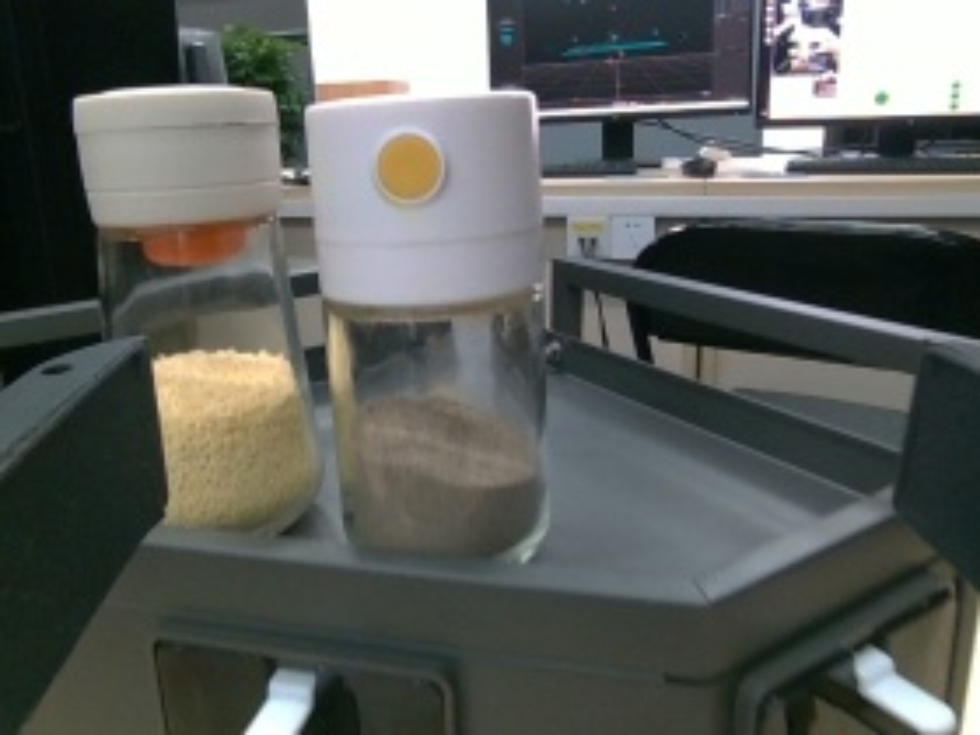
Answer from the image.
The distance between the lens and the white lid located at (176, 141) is 21.7 cm.
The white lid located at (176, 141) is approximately 3.8 cm in width.
